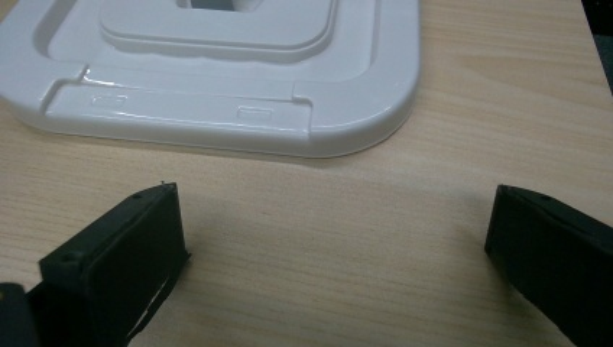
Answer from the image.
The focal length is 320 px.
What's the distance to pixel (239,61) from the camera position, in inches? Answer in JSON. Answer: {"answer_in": 4.9}
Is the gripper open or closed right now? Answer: The gripper is open, with a wide gap between its two jaws.
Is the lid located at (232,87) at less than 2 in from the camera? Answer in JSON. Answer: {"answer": false}
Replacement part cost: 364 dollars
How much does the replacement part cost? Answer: 364 dollars
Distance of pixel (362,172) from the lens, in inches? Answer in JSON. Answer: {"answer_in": 4.3}
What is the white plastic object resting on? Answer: The wood-grained surface
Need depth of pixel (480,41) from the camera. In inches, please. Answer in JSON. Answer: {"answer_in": 5.5}
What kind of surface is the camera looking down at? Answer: It is looking at a light, wood-grained surface, like a tabletop.
